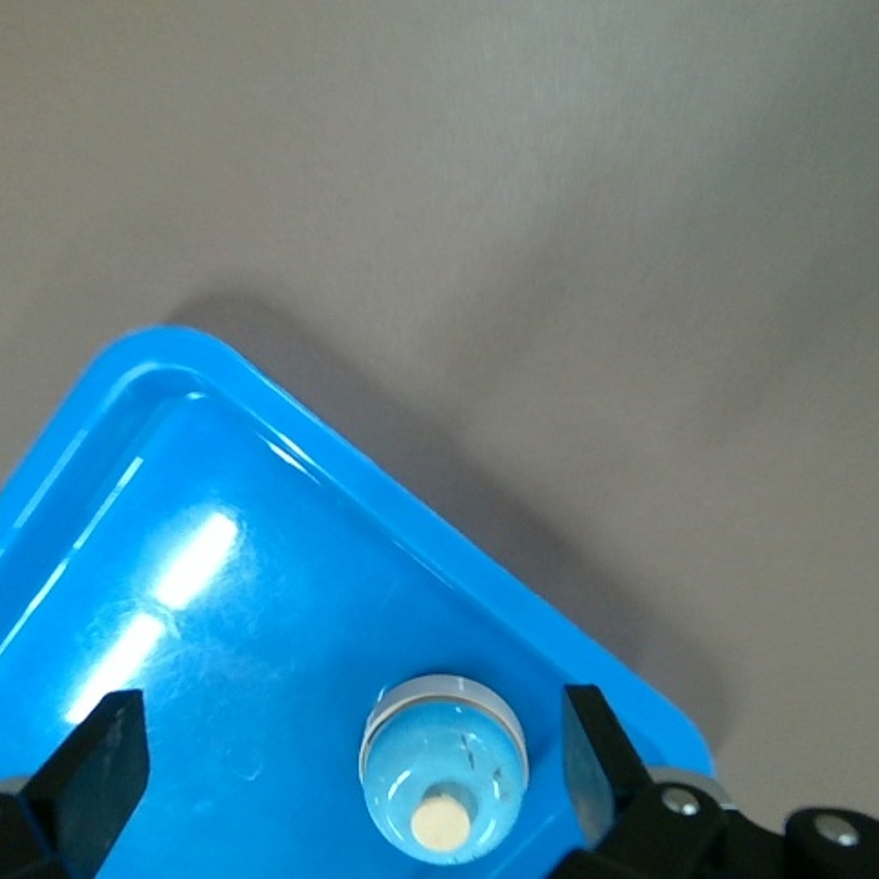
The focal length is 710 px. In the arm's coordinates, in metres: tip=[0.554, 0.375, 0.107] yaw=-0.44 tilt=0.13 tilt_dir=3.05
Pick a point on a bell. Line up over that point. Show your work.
Bell: at (444, 784)
Spot straight below the gripper: (403, 553)
Offset right in the picture ≈ 0.018 m
Offset up in the picture ≈ -0.070 m
Picture right, in the arm's axes = (cos(yaw), sin(yaw)) = (cos(-0.44), sin(-0.44)) = (0.905, -0.426)
Picture up, in the arm's axes = (-sin(yaw), cos(yaw)) = (0.426, 0.905)
Move = offset right · picture right + offset up · picture up = 0.018 · (0.905, -0.426) + (-0.070) · (0.426, 0.905) = (-0.014, -0.071) m
New position = tip + move = (0.554, 0.375) + (-0.014, -0.071) = (0.540, 0.304) m
Distance to move = √((-0.014)² + (-0.071)²) = 0.072 m
Already lined up (within 0.02 m)? 0.072 ≥ 0.02, so no
